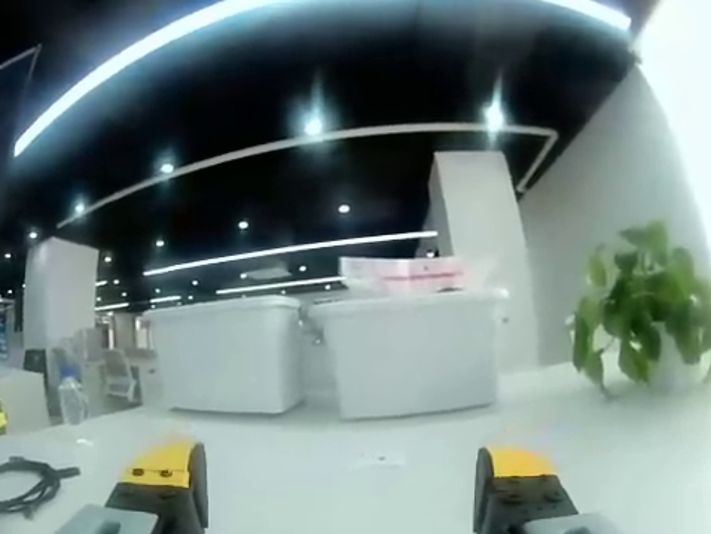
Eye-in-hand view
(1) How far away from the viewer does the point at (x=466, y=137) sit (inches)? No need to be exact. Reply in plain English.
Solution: Measured from the camera, the point at (x=466, y=137) is 114 in away.
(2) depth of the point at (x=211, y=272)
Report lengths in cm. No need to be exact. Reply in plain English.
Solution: Along the camera's viewing axis, the point at (x=211, y=272) is 510 cm out.
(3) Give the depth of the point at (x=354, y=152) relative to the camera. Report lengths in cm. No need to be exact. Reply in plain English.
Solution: From where the picture was taken, the point at (x=354, y=152) is about 320 cm away.
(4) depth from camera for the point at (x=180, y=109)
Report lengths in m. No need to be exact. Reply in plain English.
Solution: Looking through the camera, the point at (x=180, y=109) is about 2.25 m away.
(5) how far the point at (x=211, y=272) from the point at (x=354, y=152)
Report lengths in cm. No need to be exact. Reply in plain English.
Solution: The point at (x=354, y=152) lies at a distance from the point at (x=211, y=272) of about 339 cm.
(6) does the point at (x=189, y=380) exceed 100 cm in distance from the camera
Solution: No
